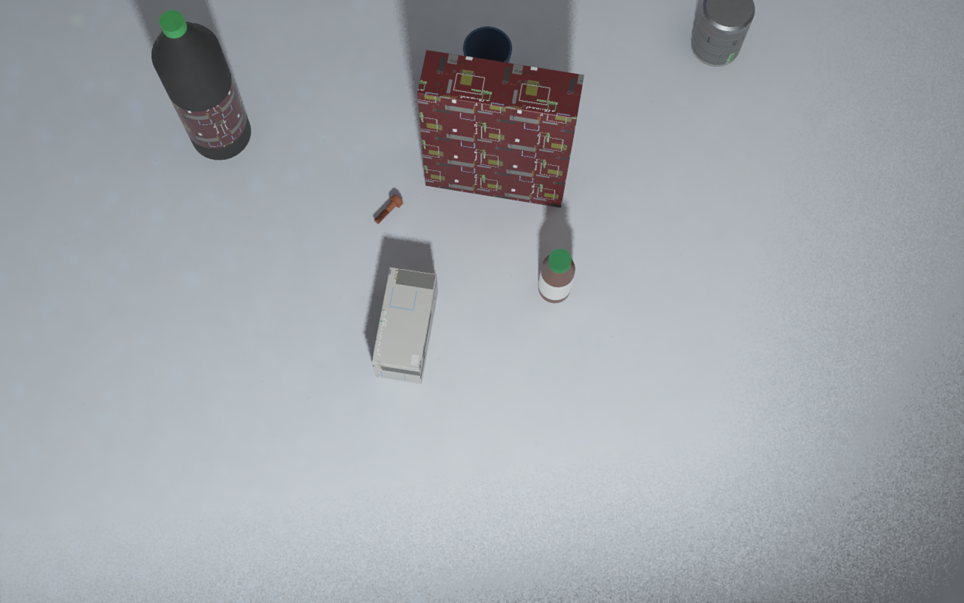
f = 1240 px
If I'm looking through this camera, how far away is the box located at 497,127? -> 5.1 feet.
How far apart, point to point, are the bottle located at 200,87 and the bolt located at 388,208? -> 1.0 feet.
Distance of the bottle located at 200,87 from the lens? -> 5.2 feet.
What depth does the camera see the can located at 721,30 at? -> 5.7 feet.
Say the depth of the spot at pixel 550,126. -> 5.0 feet.
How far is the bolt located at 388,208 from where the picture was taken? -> 5.8 feet.
